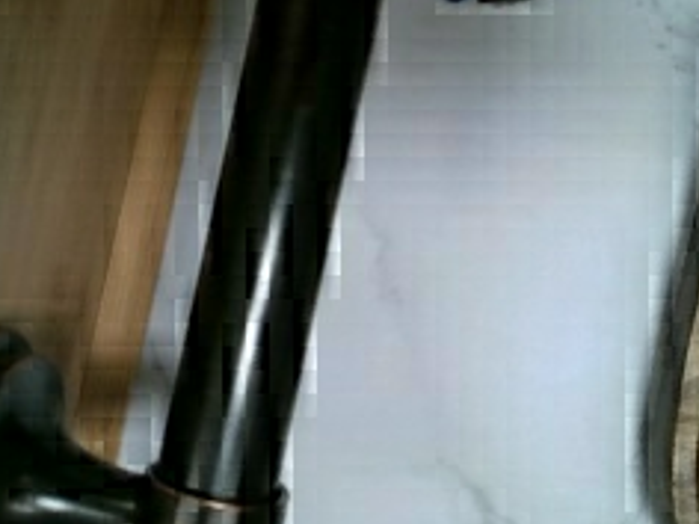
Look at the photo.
Q1. depth from camera for pixel x=608, y=492
[metres] Format: JSON
A1. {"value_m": 0.236}

Q2. how far is it pixel x=673, y=445 to pixel x=608, y=492
[metres] Format: JSON
A2. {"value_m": 0.021}

Q3. Find the distance between pixel x=463, y=386 and pixel x=573, y=146. [metres] Format: JSON
A3. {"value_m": 0.067}

